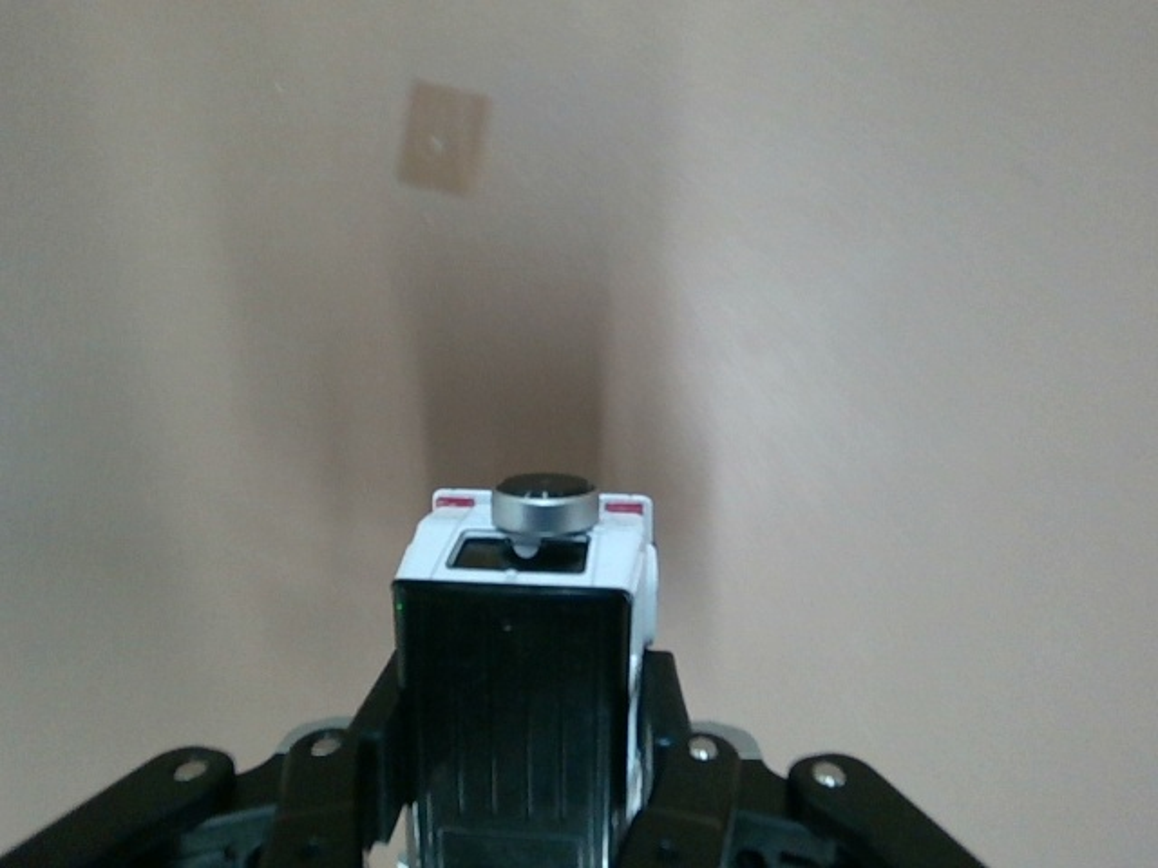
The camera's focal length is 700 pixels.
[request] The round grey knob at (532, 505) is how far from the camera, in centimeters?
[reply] 13.5 cm.
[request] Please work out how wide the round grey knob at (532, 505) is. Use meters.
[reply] 0.021 m.
